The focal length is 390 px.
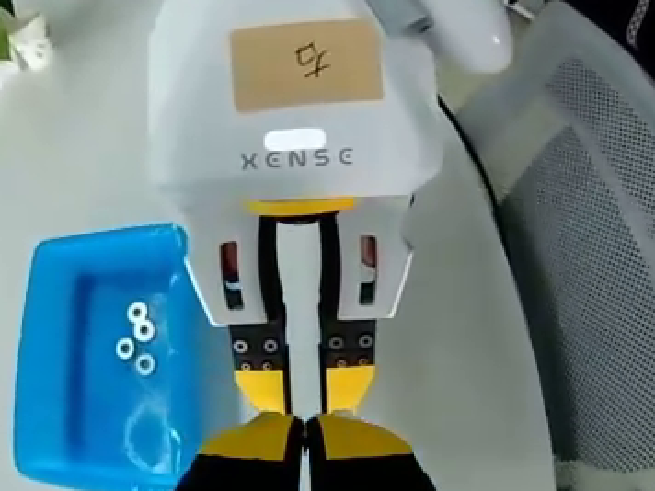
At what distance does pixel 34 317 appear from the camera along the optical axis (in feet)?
0.673

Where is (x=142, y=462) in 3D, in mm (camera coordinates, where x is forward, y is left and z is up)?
(204, 118, -143)

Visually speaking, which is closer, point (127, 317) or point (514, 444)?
point (514, 444)

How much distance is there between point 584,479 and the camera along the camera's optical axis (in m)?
0.199

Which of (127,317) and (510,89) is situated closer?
(127,317)

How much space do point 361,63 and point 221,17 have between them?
0.087 ft

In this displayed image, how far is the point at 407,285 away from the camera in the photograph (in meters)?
0.272

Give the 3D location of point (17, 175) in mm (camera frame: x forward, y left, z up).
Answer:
(317, 333, 75)

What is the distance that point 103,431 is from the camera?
0.695 feet

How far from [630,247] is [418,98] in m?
0.248

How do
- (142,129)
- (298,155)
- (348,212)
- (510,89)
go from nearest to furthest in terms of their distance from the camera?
1. (298,155)
2. (348,212)
3. (510,89)
4. (142,129)

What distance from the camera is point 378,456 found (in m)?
0.080

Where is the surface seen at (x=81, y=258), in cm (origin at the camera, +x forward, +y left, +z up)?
(23.9, 17.6, -1.0)

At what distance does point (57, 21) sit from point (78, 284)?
1.862 ft

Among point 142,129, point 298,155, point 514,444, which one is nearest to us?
point 298,155

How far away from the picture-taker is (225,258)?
0.140m

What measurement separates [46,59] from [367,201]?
567 millimetres

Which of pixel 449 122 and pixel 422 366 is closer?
pixel 422 366

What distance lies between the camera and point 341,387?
15.6 centimetres

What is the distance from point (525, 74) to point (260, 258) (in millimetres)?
293

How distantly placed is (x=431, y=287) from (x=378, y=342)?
57mm

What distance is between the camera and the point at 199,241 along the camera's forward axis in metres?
0.137

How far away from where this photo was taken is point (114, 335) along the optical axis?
24.5cm
